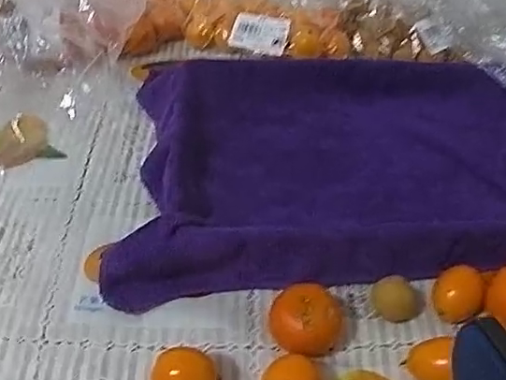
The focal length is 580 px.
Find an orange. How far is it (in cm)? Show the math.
Position in the image: (304, 320)
Edge pixels: (267, 319), (342, 319)
Size in pixels = 342 - 267 = 75 px
Actual size ≈ 4.1 cm
Distance = focal length × actual size / size in pixels = 580 × 4.1 / 75 = 31.7 cm
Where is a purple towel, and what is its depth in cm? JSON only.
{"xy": [335, 172], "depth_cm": 42.5}
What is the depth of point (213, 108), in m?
0.477
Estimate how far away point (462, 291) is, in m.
0.309
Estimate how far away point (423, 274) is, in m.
0.344
